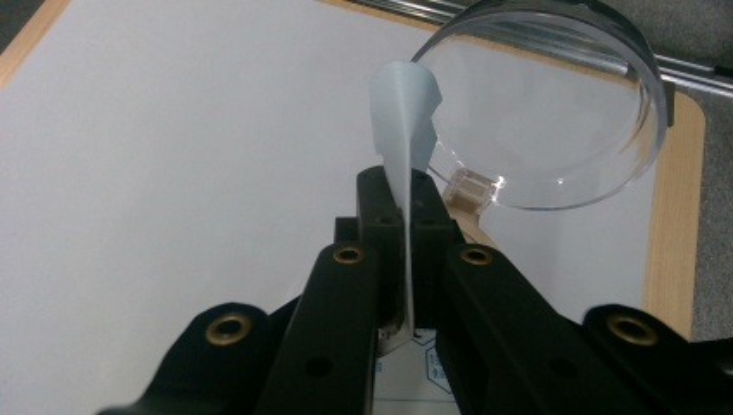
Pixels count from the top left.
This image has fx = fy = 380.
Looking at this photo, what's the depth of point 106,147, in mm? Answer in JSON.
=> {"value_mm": 283}
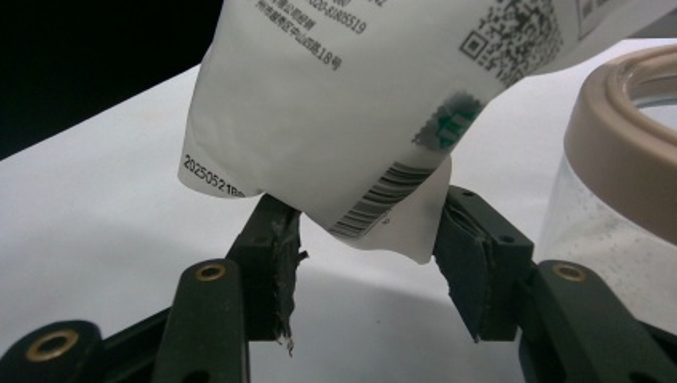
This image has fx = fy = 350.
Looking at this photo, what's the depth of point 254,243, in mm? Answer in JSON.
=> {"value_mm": 74}
